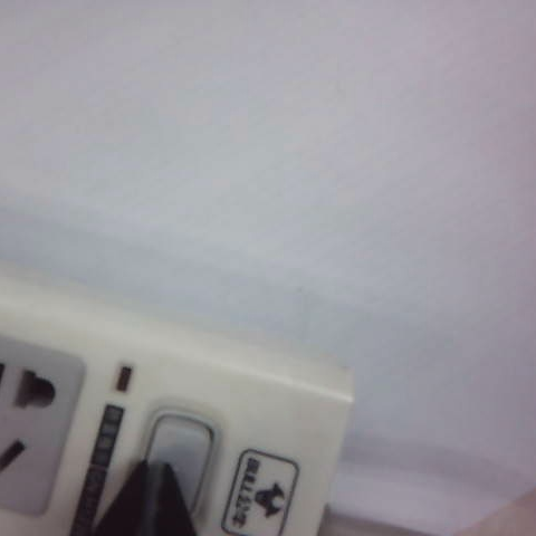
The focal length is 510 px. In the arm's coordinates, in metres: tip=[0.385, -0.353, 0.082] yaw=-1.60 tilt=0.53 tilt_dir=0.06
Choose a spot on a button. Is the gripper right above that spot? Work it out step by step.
Button: at (176, 449)
Spot straight below the gripper: (160, 457)
Error right in the image ≈ 0.003 m
Error up in the image ≈ 0.001 m
Image right, in the arm's axes = (cos(yaw), sin(yaw)) = (cos(-1.60), sin(-1.60)) = (-0.029, -1.000)
Image up, in the arm's axes = (-sin(yaw), cos(yaw)) = (1.000, -0.029)
Move = error right × image right + error up × image up = 0.003 × (-0.029, -1.000) + 0.001 × (1.000, -0.029) = (0.001, -0.003) m
New position = tip + move = (0.385, -0.353) + (0.001, -0.003) = (0.386, -0.356) m
Length of the move = √(0.001² + (-0.003)²) = 0.003 m
Lined up (within 0.02 m)? 0.003 < 0.02, so yes
